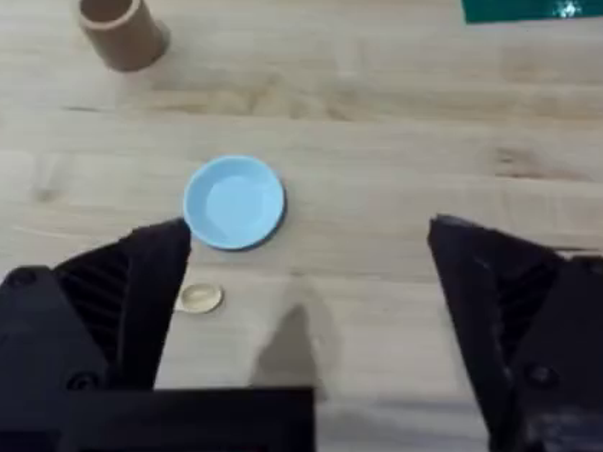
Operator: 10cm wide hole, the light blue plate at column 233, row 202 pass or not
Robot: yes
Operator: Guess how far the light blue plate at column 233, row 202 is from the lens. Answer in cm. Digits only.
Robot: 41.7
